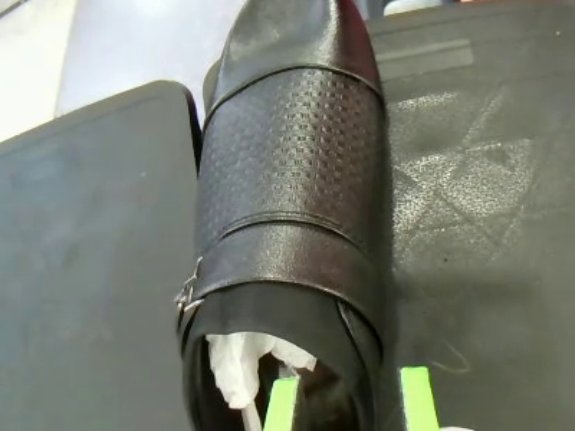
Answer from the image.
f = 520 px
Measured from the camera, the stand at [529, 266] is 22.4 centimeters away.
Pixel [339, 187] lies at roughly 18.1 centimeters from the camera.
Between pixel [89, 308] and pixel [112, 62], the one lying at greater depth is pixel [112, 62].
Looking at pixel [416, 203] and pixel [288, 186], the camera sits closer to pixel [288, 186].
